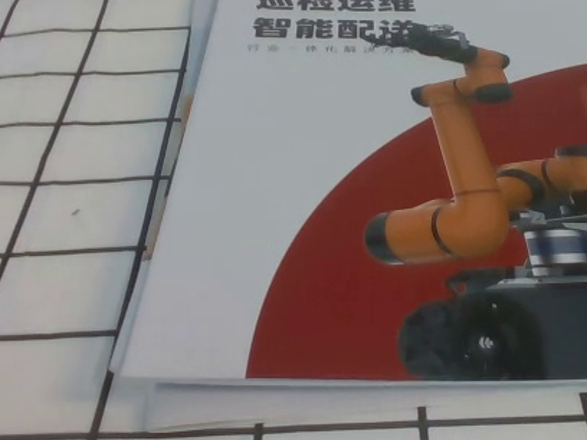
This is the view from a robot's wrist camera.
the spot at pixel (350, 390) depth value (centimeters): 26.7
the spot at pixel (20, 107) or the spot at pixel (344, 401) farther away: spot at pixel (20, 107)
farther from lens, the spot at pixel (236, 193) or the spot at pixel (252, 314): spot at pixel (236, 193)
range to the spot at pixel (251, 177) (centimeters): 33.9
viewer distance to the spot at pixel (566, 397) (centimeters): 25.6
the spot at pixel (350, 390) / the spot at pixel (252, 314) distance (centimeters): 4.3
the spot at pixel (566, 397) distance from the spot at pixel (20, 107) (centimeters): 27.0
